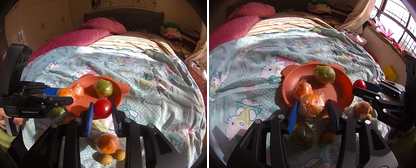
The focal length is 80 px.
The camera depth at pixel (63, 39) is 48.1 cm.
In this image, the depth of pixel (102, 23) is roughly 72.7 cm.
For the red tomato at pixel (102, 108) versus pixel (139, 45), the deeper object is pixel (139, 45).
The depth of pixel (143, 44) exceeds that of pixel (94, 132) by 39.4 cm.
Pixel (65, 130) lies at roughly 6.4 cm from the camera.
From where the picture was taken, pixel (114, 83) is about 20.6 cm away.
The distance of pixel (143, 44) from the red tomato at pixel (102, 108) is about 63.5 cm.
